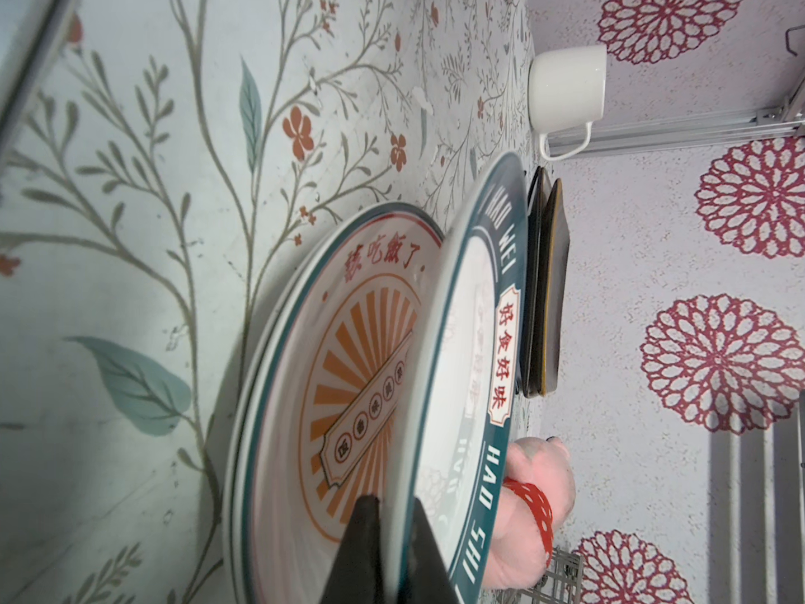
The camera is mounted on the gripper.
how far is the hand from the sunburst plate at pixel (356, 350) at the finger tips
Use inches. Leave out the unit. 2.8
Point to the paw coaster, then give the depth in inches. Not in the image
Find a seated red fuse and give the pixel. Not visible
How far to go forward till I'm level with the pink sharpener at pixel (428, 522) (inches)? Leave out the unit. Not in frame
